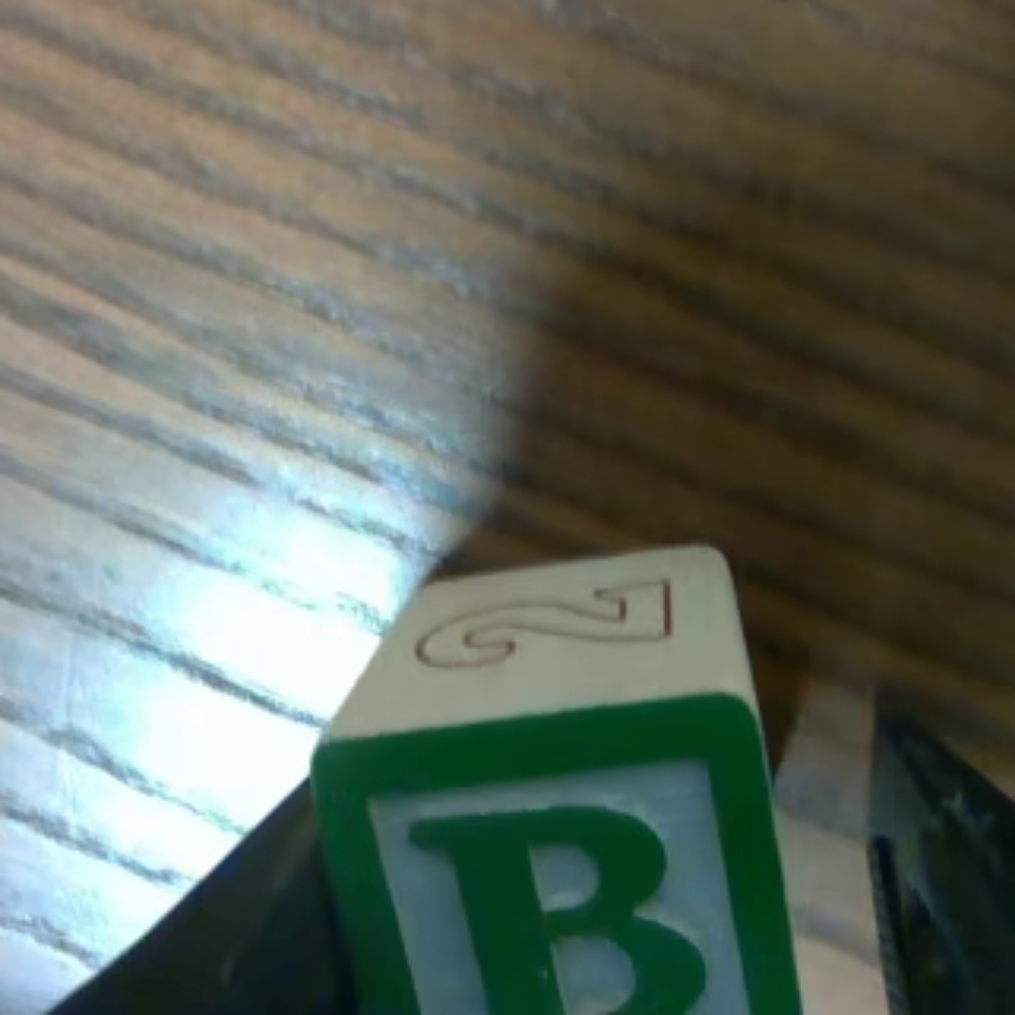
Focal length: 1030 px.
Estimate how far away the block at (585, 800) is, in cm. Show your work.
True span ≈ 3.0 cm
Opposite edges: (323, 837), (765, 776)
Span in the image = √((765 - 323)² + (837 - 776)²) = 446 px
Distance = focal length × true span / span in the image = 1030 × 3.0 / 446 = 6.9 cm
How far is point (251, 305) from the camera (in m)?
0.093
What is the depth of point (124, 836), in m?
0.105
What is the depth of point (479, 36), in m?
0.087
